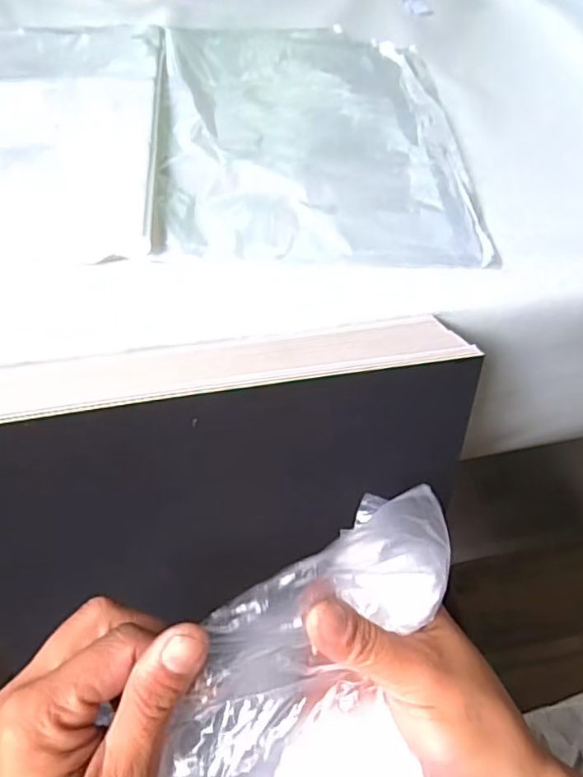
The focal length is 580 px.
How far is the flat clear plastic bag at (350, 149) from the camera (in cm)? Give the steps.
Endpoints: (162, 174), (469, 174)
True span: about 22.8 cm
Span in the image = 469 - 162 = 307 px
Depth = focal length * true span / span in the image = 580 * 22.8 / 307 = 43.1 cm
